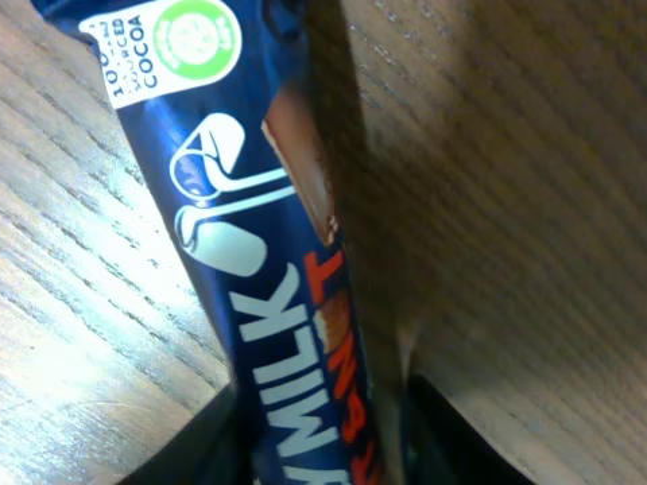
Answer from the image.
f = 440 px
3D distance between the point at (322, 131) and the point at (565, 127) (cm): 4.2
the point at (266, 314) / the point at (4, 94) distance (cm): 6.3
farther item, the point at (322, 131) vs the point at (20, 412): point at (20, 412)
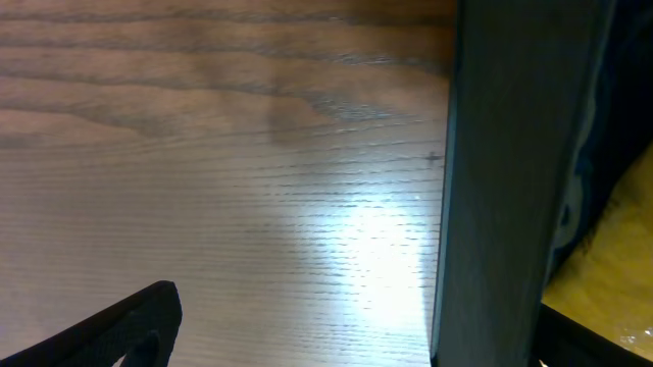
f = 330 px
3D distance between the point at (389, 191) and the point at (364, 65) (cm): 5.2
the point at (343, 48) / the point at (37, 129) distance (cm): 15.1
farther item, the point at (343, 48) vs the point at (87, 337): point at (343, 48)
